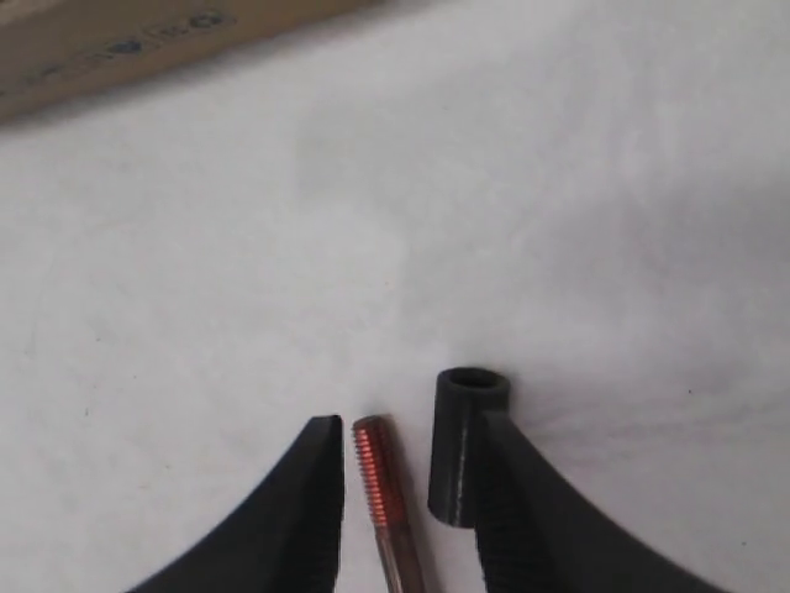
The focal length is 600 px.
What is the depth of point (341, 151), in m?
0.160
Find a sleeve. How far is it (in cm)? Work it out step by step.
Position in the image: (462, 450)
Edges: (462, 528), (474, 366)
Apparent span = √((474 - 462)² + (528 - 366)²) = 162 px
Actual span ≈ 3.8 cm
Distance = focal length × actual span / apparent span = 600 × 3.8 / 162 = 14.1 cm
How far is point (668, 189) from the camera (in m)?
0.138
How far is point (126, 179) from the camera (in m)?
0.179
